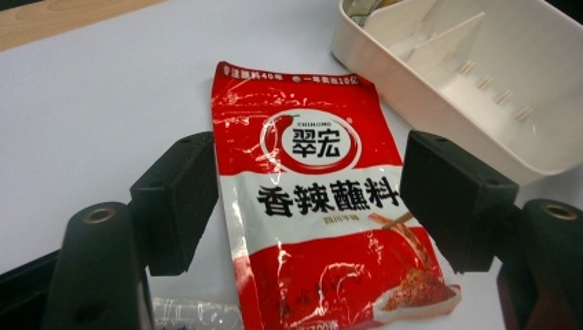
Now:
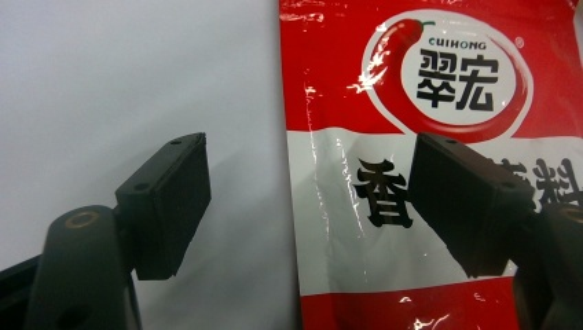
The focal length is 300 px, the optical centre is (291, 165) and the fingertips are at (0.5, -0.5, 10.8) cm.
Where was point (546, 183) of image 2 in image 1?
[372, 189]
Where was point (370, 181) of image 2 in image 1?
[266, 195]
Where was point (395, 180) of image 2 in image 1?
[282, 195]
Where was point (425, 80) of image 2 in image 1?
[297, 144]
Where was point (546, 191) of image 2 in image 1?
[372, 194]
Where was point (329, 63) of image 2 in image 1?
[241, 140]
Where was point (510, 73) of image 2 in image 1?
[346, 136]
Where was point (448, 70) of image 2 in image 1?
[311, 138]
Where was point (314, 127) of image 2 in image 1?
[234, 172]
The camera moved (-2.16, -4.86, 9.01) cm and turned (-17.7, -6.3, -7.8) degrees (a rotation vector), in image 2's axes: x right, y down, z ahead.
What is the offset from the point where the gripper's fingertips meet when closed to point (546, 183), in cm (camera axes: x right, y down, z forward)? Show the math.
Same point in image 1: (372, 189)
Lens distortion: small
Without the rotation = (372, 189) rotated by (17.7, 6.3, 7.8) degrees = (413, 108)
Parallax in x = 413 - 546 = -133 px
Pixels from centre = 413 - 291 = 122 px
Depth = (focal length * move right - pixels from centre * move ahead) / parallax = (300 * (-2.16) - 122 * 9.01) / (-133) = (-648 - 1099.22) / (-133) = -1747.22 / (-133) = 13.1 cm
Right of the camera: about 11.3 cm
Down from the camera: about 0.8 cm
From the fingertips = (right, down, depth) - fingertips = (11.3, 0.8, 13.1) - (0.5, -0.5, 10.8) = (10.8, 1.3, 2.3) cm
Would the fingertips close on that exact spot? no
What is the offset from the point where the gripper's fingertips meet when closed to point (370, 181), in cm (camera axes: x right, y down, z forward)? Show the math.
Same point in image 1: (266, 195)
Lens distortion: small
Without the rotation = (266, 195) rotated by (17.7, 6.3, 7.8) degrees = (302, 100)
Parallax in y = 100 - 181 = -81 px
Pixels from centre = 100 - 165 = -65 px
Depth = (focal length * move down - pixels from centre * move ahead) / parallax = (300 * (-4.86) - (-65) * 9.01) / (-81) = (-1458 - (-585.65)) / (-81) = -872.35 / (-81) = 10.8 cm
Right of the camera = (x - centre x) * depth / focal length = (370 - 291) * 10.8 / 300 = 2.8 cm
Down from the camera = (y - centre y) * depth / focal length = (181 - 165) * 10.8 / 300 = 0.6 cm
From the fingertips = (right, down, depth) - fingertips = (2.8, 0.6, 10.8) - (0.5, -0.5, 10.8) = (2.3, 1.1, 0.0) cm
Would the fingertips close on that exact spot? maybe
